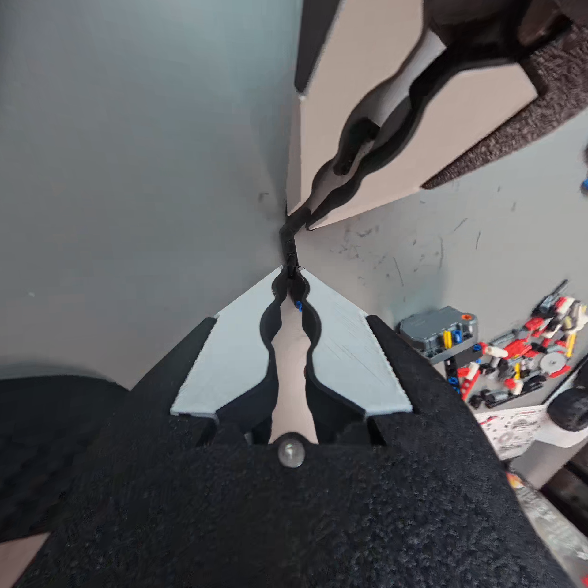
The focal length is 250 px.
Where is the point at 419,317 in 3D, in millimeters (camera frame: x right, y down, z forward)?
(102, 19, 201)

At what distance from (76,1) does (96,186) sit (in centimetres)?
7.1

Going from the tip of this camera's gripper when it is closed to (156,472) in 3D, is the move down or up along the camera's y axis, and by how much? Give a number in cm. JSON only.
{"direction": "down", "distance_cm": 5.0}

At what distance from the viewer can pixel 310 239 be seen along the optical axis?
0.16 m

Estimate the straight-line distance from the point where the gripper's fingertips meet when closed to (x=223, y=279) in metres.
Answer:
0.05

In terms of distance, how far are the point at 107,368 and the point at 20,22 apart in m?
0.17

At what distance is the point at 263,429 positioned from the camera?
0.698 feet

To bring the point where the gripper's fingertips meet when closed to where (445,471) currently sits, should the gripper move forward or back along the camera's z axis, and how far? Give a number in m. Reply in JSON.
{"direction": "back", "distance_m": 0.100}

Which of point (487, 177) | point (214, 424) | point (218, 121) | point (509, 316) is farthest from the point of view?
point (509, 316)

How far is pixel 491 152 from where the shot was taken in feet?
0.30

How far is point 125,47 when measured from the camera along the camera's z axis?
4.30 inches

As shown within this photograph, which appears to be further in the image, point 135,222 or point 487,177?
point 487,177

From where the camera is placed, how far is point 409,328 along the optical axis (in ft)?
0.64

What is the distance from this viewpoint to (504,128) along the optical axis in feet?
0.28

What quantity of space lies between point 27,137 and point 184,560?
170 mm

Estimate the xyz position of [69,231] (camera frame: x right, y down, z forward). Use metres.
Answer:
(-0.118, -0.032, 0.129)

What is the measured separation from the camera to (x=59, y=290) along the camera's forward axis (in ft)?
0.45

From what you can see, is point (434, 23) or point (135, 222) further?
point (135, 222)

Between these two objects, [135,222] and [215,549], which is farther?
[135,222]

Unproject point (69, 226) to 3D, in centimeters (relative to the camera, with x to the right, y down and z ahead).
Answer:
(-11.7, -3.5, 12.8)

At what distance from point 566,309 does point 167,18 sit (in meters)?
0.37

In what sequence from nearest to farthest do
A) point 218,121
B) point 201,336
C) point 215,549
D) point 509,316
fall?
point 215,549 → point 201,336 → point 218,121 → point 509,316

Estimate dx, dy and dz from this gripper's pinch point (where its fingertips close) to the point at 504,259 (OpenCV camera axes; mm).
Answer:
(178, -15, 56)

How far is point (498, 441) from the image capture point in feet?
1.06

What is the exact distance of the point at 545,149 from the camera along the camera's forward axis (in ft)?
0.58

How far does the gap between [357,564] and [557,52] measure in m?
0.13

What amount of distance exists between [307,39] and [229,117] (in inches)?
2.54
